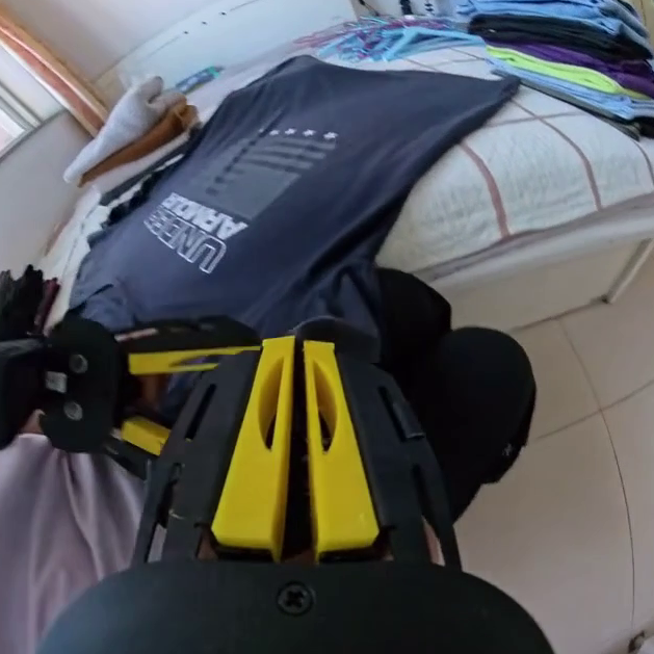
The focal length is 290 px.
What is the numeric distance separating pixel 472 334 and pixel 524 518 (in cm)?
60.0

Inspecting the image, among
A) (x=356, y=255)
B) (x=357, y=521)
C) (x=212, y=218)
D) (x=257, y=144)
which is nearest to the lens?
(x=357, y=521)

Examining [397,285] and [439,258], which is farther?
[439,258]

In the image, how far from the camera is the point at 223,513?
54 mm

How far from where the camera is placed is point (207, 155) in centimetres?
55.5

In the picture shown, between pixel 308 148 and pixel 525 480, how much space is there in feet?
2.723

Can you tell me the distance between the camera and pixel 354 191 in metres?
0.332

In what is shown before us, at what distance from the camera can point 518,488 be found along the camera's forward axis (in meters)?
0.553

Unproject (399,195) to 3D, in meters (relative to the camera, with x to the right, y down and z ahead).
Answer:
(0.083, -0.150, 0.314)

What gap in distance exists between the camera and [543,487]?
0.532m

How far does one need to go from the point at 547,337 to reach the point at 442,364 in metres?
0.692

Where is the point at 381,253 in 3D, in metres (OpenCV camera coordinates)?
(0.065, -0.090, 0.349)

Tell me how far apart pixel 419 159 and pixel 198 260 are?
1.012 ft

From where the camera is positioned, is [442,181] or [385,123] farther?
[385,123]

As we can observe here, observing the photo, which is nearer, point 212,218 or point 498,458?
point 498,458

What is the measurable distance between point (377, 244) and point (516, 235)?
0.196 m

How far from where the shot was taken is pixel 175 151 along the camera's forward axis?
25.26 inches

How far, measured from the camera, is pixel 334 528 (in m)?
0.054

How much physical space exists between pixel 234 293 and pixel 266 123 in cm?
44.5

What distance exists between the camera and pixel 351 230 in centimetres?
30.7

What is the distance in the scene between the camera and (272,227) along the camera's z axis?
1.132 feet

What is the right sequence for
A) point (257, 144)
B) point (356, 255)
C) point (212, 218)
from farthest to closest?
point (257, 144), point (212, 218), point (356, 255)

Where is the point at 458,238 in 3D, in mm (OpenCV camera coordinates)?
(161, -113, 340)
